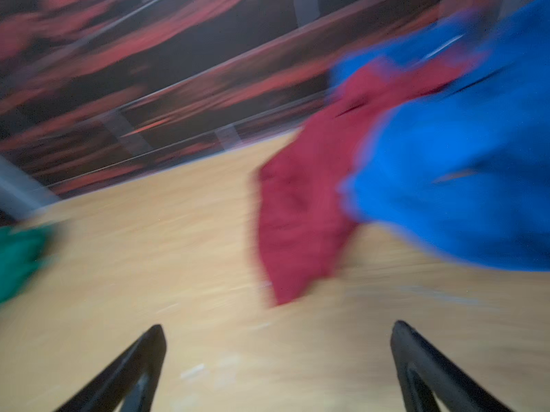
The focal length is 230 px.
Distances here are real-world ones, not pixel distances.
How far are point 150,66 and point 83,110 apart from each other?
0.200 m

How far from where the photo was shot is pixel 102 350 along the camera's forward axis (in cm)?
29.7

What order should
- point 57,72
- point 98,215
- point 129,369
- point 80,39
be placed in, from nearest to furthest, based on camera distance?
1. point 129,369
2. point 80,39
3. point 57,72
4. point 98,215

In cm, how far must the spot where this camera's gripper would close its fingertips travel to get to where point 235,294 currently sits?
20.1

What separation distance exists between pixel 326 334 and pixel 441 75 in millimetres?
311

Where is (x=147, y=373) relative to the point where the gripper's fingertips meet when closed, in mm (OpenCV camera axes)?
(-43, 7, -12)

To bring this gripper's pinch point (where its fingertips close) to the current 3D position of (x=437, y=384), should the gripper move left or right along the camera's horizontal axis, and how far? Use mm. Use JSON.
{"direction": "right", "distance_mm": 50}

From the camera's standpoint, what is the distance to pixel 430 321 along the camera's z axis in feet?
0.677

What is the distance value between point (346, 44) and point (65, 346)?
601 millimetres

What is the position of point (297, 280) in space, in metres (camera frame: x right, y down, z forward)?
(0.024, 0.073, 0.244)

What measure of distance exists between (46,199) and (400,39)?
0.976 metres

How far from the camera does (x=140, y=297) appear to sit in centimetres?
33.2

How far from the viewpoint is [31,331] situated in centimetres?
36.1

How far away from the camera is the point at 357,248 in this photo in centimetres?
27.0

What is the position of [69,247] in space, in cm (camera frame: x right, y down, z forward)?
(-43.0, 8.0, 48.0)

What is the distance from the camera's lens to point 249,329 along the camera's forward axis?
0.253 metres

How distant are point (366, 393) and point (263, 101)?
43.8 cm

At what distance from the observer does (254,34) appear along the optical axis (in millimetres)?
379

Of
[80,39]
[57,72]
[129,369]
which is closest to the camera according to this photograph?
[129,369]

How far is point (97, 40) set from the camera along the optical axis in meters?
0.395

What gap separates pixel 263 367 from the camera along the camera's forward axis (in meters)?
0.225

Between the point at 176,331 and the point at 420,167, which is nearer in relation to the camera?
the point at 420,167

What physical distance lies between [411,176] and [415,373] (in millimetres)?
165

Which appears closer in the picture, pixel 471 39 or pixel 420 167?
pixel 420 167

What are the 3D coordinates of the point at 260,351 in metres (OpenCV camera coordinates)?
(-0.015, 0.137, 0.236)

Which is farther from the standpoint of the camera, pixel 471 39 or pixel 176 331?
pixel 471 39

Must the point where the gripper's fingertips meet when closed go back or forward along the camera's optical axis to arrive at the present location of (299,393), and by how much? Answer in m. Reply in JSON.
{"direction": "forward", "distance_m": 0.109}
